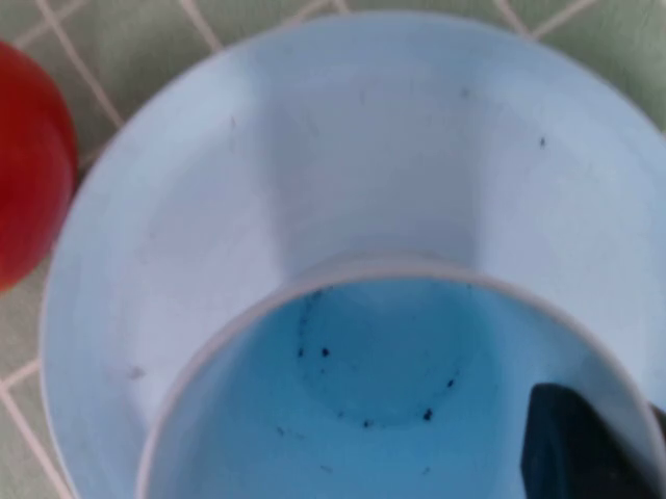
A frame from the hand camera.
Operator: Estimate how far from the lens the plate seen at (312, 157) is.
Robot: Depth: 22.4 centimeters.
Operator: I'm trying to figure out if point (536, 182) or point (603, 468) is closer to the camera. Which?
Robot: Going with point (603, 468).
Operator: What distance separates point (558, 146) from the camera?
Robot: The depth is 21.5 centimeters.
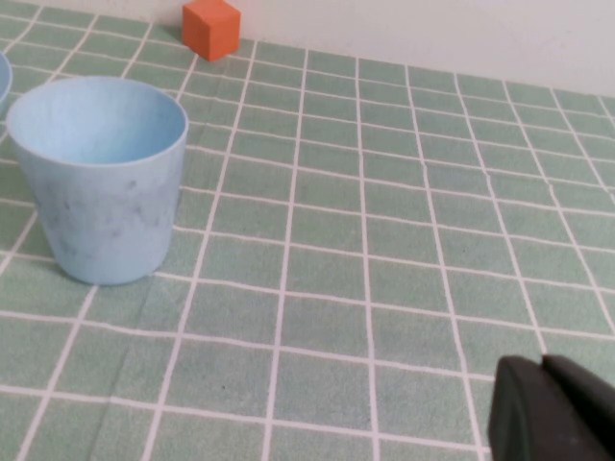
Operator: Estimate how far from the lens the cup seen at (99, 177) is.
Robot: Depth: 25.8 centimeters.
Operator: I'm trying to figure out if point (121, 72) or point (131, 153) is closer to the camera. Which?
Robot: Going with point (131, 153).
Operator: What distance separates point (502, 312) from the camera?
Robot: The depth is 35.5 centimeters.
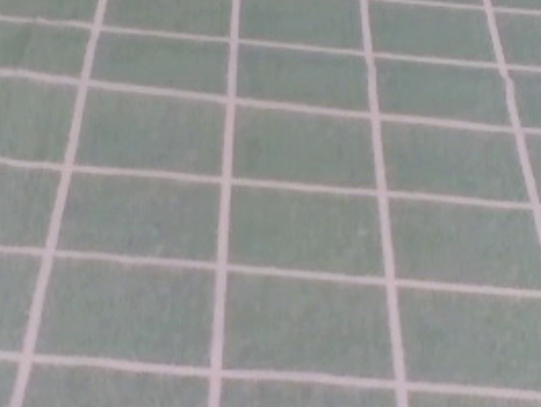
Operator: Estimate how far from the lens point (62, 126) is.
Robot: Depth: 40.9 centimeters.
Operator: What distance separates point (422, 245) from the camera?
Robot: The depth is 38.6 centimeters.
